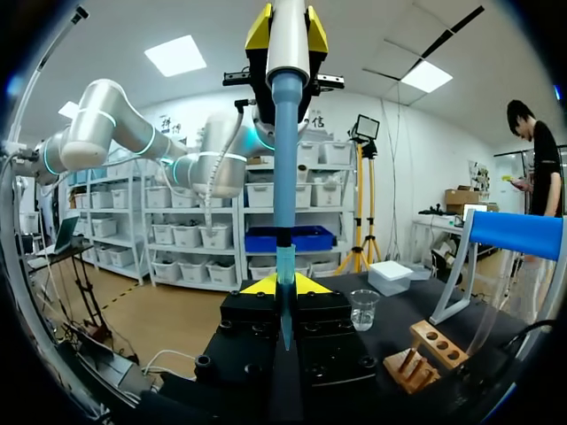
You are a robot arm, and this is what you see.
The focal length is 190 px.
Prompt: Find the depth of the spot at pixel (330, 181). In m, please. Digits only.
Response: 1.685

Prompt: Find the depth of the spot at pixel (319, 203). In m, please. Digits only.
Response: 1.803

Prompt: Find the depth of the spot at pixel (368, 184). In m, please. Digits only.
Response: 2.299

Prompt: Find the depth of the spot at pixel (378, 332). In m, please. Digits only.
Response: 0.306

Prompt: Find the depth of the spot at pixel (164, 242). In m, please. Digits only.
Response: 1.807

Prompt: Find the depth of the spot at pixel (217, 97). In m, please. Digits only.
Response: 2.195

